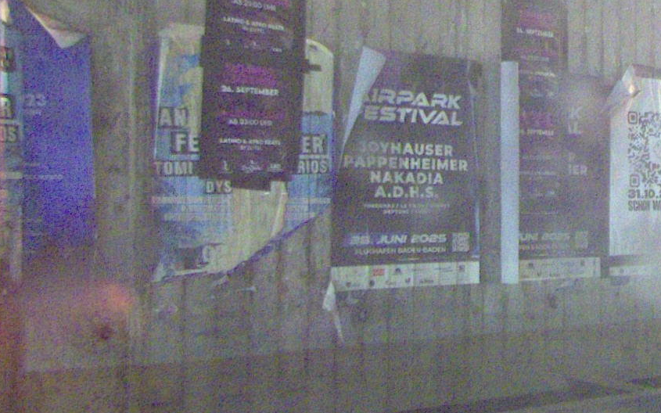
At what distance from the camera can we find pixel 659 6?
3.29 meters

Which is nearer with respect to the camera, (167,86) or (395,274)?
(167,86)

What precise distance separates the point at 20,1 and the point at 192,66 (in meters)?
0.49

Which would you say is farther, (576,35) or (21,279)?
(576,35)

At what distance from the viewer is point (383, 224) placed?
280cm

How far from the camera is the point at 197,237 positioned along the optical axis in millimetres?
2617

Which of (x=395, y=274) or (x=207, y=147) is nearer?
(x=207, y=147)

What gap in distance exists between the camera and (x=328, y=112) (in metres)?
2.76

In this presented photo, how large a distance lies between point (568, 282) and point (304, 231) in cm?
117

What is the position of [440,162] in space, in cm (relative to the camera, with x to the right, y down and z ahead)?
(42, -16, 293)

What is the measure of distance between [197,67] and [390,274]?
3.12 ft

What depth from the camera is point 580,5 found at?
3.12m

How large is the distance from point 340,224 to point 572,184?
3.40ft

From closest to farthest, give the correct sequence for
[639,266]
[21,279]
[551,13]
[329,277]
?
[21,279] < [329,277] < [551,13] < [639,266]

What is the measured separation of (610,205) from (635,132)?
339 millimetres

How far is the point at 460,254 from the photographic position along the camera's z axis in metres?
2.90

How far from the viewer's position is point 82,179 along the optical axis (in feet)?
8.35

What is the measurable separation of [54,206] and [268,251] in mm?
639

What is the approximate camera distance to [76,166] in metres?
2.54

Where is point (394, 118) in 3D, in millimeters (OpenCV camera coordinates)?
(240, -312, 2859)

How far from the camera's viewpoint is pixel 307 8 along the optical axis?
2733 mm

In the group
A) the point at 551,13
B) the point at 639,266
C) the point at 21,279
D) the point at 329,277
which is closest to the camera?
the point at 21,279

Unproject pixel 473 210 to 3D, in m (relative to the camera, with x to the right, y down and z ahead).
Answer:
(0.56, 0.02, 2.98)
